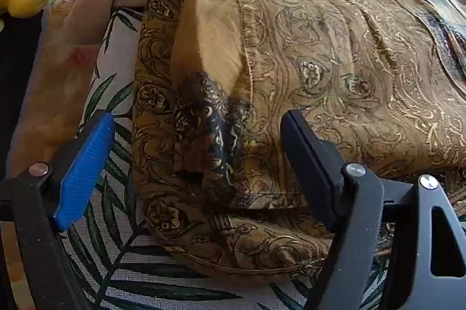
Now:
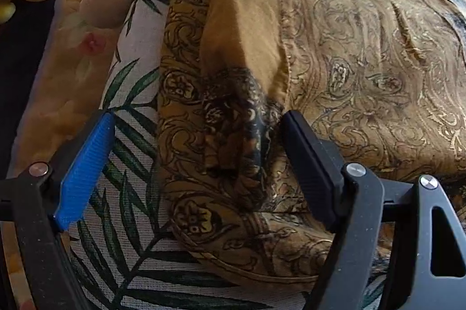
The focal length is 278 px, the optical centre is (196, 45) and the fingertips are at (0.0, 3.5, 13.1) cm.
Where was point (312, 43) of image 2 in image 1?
[275, 48]
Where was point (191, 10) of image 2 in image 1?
[162, 26]
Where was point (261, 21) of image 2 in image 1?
[222, 33]
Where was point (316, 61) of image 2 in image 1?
[281, 62]
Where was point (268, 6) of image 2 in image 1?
[230, 19]
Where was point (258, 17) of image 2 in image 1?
[219, 30]
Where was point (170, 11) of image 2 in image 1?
[142, 28]
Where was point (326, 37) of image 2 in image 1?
[289, 42]
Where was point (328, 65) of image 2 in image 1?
[295, 63]
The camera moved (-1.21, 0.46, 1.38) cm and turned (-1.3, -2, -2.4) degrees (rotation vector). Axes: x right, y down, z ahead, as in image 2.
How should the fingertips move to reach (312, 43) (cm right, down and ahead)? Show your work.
Match in image 1: (275, 48)
Lens distortion: too large to triangulate
Estimated depth ≈ 14.5 cm
Right of the camera ≈ 6.4 cm
Down from the camera ≈ -0.2 cm
Offset = (right, down, depth) - fingertips = (6.4, -0.2, 14.5) - (0.0, 3.5, 13.1) = (6.4, -3.7, 1.4) cm
Would the fingertips close on that exact spot? no
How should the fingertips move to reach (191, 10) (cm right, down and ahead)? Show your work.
Match in image 1: (162, 26)
Lens distortion: small
Without the rotation = (162, 26) rotated by (1.3, 2, 2.4) degrees = (173, 19)
Parallax in x = 173 - 191 = -18 px
Pixels from centre = 173 - 196 = -23 px
Depth = (focal length × move right - pixels from centre × move ahead) / parallax = (278 × (-1.21) - (-23) × 1.38) / (-18) = (-336.38 - (-31.74)) / (-18) = -304.64 / (-18) = 16.9 cm
Right of the camera = (x - centre x) × depth / focal length = (191 - 196) × 16.9 / 278 = -0.3 cm
Down from the camera = (y - centre y) × depth / focal length = (10 - 45) × 16.9 / 278 = -2.1 cm
Offset = (right, down, depth) - fingertips = (-0.3, -2.1, 16.9) - (0.0, 3.5, 13.1) = (-0.3, -5.6, 3.8) cm
Would the fingertips close on that exact spot? no
